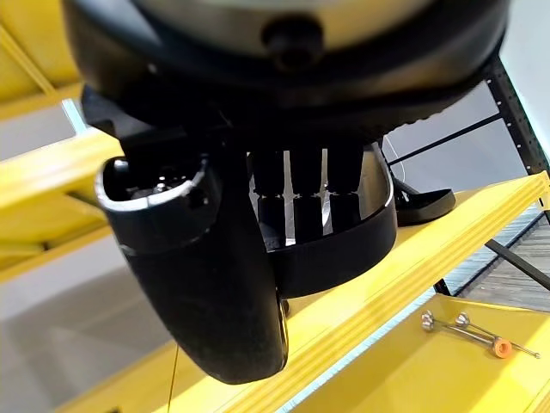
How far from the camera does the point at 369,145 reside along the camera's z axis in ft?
0.336

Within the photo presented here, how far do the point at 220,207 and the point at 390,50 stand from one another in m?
0.046

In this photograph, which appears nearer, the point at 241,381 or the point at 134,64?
the point at 134,64

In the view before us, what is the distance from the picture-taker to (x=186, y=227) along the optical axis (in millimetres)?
58

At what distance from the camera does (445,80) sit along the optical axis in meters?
0.054

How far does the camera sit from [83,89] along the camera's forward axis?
0.194 ft

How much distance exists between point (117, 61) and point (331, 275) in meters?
0.082

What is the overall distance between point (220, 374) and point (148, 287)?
0.040 m

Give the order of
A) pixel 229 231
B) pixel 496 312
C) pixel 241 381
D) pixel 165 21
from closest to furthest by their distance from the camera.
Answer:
pixel 165 21, pixel 229 231, pixel 241 381, pixel 496 312

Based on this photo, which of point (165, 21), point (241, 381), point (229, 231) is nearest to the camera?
point (165, 21)

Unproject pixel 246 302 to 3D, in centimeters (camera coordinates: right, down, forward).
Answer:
(-0.8, 2.3, 7.1)

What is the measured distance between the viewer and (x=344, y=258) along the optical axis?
3.54 inches

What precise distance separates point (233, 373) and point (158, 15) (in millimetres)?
93

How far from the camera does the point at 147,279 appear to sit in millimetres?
64

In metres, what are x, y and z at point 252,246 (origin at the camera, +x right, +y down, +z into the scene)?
(-0.006, 0.008, 0.069)

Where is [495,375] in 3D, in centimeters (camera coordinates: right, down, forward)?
(50.6, 36.2, 58.8)

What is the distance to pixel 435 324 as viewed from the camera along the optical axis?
82.3 cm

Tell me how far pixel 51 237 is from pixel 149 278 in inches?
20.28

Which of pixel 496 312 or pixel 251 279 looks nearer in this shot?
pixel 251 279

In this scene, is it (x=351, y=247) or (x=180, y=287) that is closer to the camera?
(x=180, y=287)

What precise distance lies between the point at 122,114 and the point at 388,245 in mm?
95

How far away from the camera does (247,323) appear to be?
0.245ft

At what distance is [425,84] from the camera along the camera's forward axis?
0.177ft
